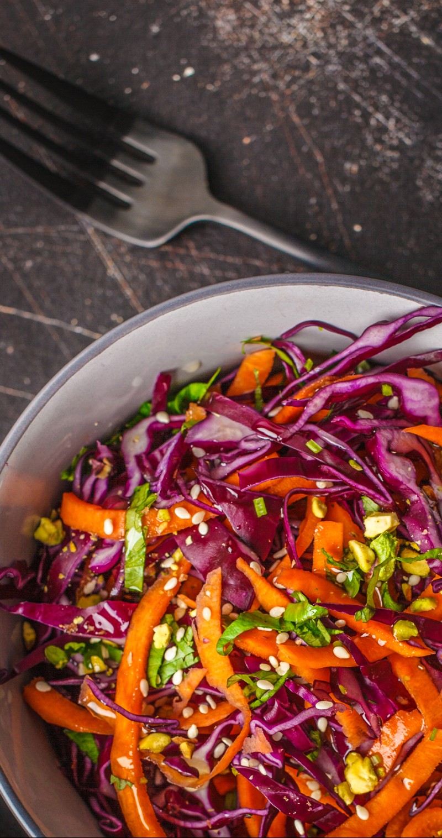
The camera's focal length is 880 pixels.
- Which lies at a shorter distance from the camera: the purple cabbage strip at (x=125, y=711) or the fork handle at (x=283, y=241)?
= purple cabbage strip
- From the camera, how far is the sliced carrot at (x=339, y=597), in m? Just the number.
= 0.189
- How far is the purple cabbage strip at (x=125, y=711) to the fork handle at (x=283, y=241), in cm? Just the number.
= 12.5
